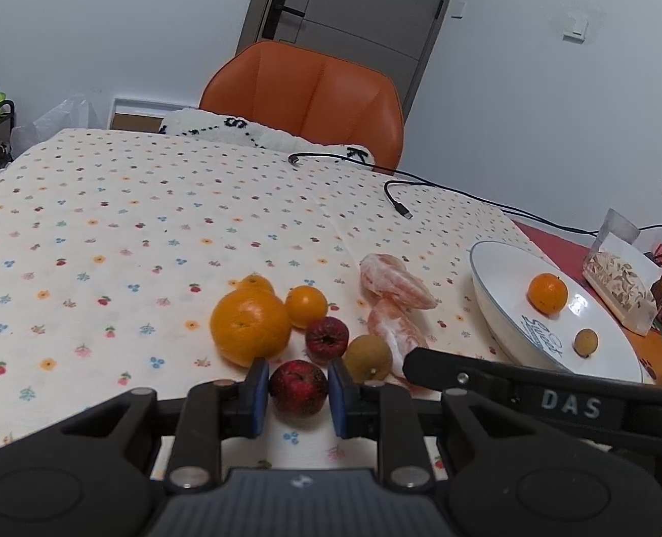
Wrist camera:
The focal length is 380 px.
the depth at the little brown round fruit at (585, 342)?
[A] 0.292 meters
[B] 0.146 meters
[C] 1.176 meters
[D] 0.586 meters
A

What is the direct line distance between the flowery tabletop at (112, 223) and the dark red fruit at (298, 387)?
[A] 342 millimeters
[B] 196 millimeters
B

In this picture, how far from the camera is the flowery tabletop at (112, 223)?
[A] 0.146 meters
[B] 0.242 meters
B

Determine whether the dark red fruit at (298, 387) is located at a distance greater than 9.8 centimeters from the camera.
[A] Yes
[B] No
A

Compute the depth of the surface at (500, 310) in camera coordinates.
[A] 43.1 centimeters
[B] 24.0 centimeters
B

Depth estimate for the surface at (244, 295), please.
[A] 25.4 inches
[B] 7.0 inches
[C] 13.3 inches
B

